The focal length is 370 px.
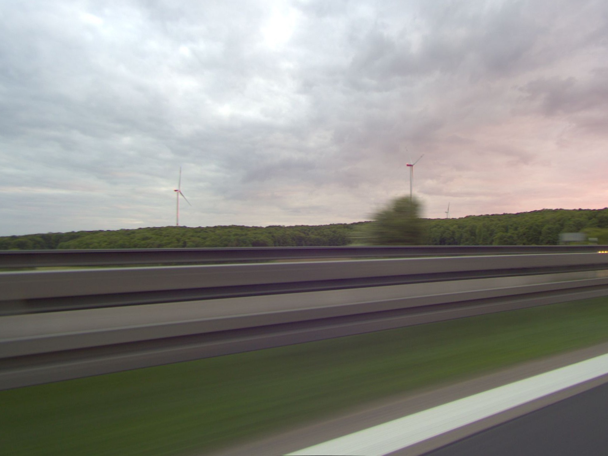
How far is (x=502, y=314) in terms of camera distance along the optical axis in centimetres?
567

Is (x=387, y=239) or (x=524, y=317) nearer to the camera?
(x=524, y=317)

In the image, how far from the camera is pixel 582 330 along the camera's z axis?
5161 millimetres

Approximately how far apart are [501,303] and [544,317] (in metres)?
1.46

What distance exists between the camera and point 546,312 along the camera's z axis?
604 centimetres

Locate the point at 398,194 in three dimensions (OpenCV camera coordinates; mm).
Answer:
(7694, -2597, 29679)

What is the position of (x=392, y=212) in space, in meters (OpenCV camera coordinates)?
(6.85, -1.12, 28.32)

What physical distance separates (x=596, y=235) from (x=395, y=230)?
28.3 metres

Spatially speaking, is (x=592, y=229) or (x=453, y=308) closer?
(x=453, y=308)

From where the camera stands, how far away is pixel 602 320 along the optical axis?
18.9 feet

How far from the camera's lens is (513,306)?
498 cm

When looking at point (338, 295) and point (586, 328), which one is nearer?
point (586, 328)

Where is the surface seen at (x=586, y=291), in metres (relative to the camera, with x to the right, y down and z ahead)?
(4.68, 1.00, 5.92)

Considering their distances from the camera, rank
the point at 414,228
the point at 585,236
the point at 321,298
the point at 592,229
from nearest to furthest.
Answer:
the point at 321,298 < the point at 414,228 < the point at 585,236 < the point at 592,229

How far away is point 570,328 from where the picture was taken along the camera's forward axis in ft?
17.2

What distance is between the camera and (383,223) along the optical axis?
2689 centimetres

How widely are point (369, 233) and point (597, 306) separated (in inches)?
834

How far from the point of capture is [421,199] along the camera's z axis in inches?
1126

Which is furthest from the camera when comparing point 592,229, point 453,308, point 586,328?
point 592,229

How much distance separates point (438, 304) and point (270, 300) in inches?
182

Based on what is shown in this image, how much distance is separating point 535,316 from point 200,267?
5.13 m

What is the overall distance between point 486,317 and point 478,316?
0.64 feet

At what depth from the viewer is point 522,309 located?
5.86m
